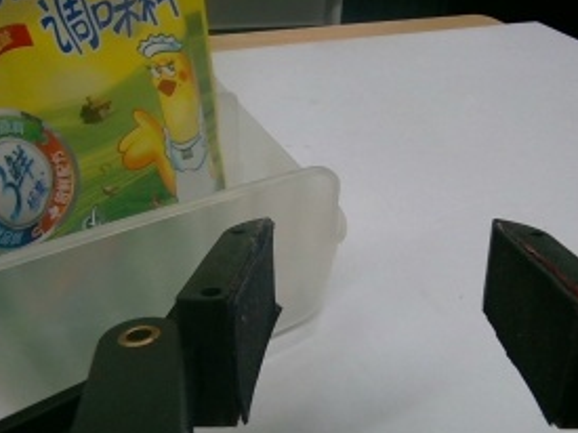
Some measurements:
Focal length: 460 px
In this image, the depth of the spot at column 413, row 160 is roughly 317mm.
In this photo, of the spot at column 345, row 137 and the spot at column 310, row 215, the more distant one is the spot at column 345, row 137.
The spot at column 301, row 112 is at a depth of 363mm.
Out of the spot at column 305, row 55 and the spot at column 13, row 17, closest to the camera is the spot at column 13, row 17.
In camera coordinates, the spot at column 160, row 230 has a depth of 131mm.
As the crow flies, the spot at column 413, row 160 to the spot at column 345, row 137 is 53mm.
